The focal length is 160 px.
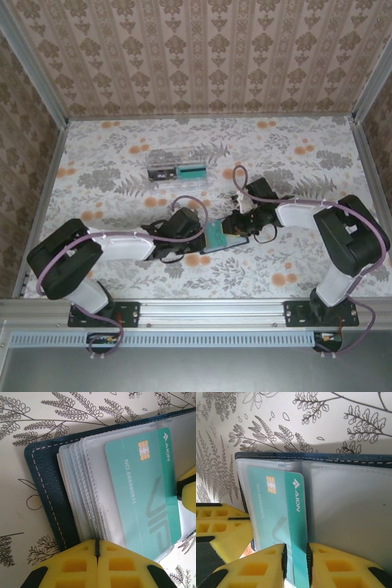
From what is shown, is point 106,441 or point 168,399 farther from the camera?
point 168,399

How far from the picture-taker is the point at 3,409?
0.07 meters

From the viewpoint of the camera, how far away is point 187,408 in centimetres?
14.0

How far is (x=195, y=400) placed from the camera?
145mm

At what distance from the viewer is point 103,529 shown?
0.286ft

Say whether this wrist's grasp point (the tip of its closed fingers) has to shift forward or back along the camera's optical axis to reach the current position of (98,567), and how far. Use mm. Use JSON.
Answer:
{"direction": "back", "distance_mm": 31}

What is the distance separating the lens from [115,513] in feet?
0.29

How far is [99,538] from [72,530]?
1.6 centimetres

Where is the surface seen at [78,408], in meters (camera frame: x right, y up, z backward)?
(-0.011, 0.045, -0.088)

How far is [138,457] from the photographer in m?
0.09

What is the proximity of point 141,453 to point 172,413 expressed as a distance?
0.06 meters

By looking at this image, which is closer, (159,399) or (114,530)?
(114,530)

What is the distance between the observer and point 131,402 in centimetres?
10.7

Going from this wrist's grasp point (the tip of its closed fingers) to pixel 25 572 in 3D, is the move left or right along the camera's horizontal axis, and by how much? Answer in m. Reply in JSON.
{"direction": "left", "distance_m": 0.037}

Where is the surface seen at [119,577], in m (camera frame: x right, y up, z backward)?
(0.008, -0.032, -0.058)

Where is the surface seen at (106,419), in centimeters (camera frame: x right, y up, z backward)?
(0.5, 4.4, -9.8)

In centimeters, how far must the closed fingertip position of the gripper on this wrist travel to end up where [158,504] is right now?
5.0

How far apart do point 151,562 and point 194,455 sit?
0.10m

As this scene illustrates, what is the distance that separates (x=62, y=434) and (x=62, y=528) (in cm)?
5.0

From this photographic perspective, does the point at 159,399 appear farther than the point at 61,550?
Yes

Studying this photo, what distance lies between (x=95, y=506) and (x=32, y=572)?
0.04 metres

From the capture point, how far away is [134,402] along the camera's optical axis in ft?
0.36

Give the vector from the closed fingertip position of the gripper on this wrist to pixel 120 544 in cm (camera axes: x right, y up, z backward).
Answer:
(1.4, 0.2, -0.1)

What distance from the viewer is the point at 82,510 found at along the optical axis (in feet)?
0.27
